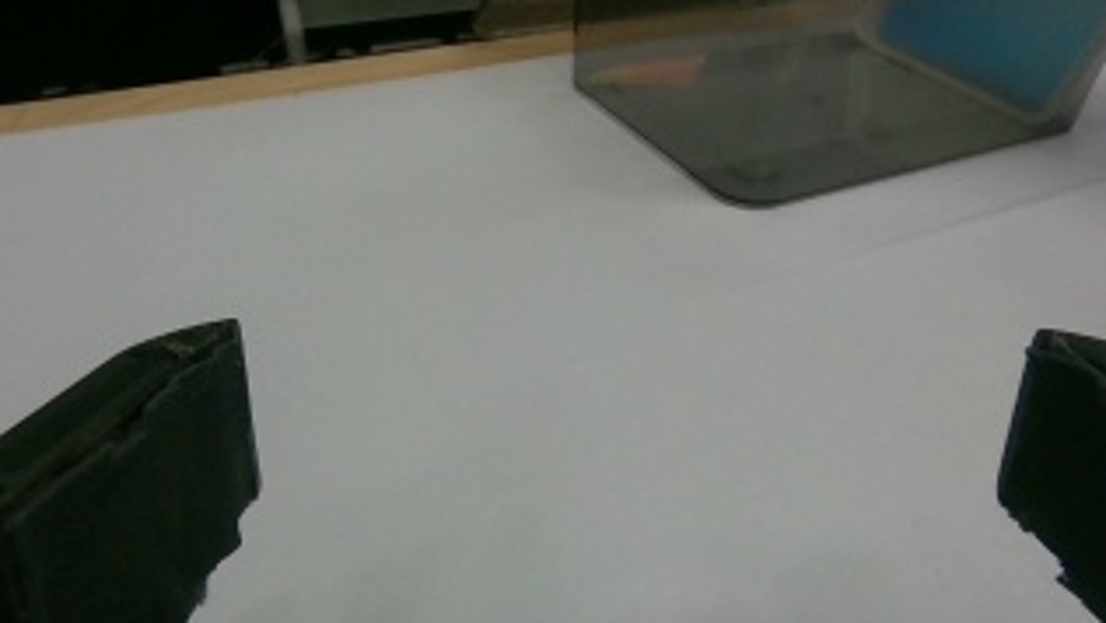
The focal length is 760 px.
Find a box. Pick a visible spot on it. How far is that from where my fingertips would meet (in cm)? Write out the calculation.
Where the fingertips would meet: at (621, 376), depth ≈ 11.4 cm
Box: at (827, 47), depth ≈ 28.2 cm
Forward = object depth - fingertip depth = 28.2 - 11.4 = 16.8 cm
Right of the fingertips ≈ 9.1 cm
Down from the fingertips ≈ -11.1 cm
Straight-line distance = √(forward² + right² + down²) = √(16.8² + 9.1² + (-11.1)²) = 22.1 cm
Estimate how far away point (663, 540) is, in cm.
19.2
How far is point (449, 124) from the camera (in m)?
0.380
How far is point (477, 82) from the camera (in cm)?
42.4
